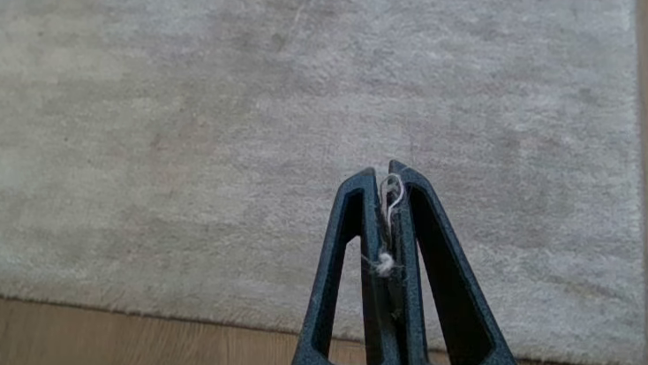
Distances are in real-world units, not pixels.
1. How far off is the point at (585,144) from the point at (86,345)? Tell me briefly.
669 mm or so.
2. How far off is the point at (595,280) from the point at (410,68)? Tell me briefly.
360 mm or so.
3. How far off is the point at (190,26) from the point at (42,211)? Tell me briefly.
323 mm or so.
